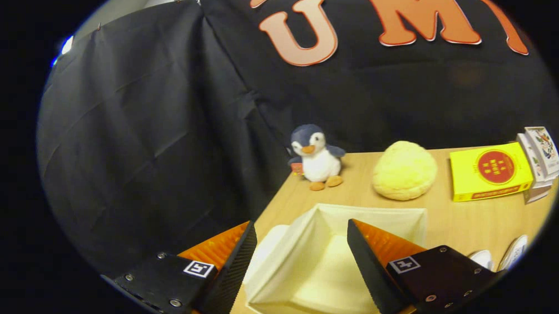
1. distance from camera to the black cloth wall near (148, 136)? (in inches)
24
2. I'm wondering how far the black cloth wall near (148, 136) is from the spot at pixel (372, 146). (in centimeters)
93
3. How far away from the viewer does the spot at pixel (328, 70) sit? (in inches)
22
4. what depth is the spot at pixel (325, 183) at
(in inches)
22
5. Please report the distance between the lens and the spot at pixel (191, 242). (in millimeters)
704
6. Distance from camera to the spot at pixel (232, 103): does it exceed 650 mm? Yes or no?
Yes
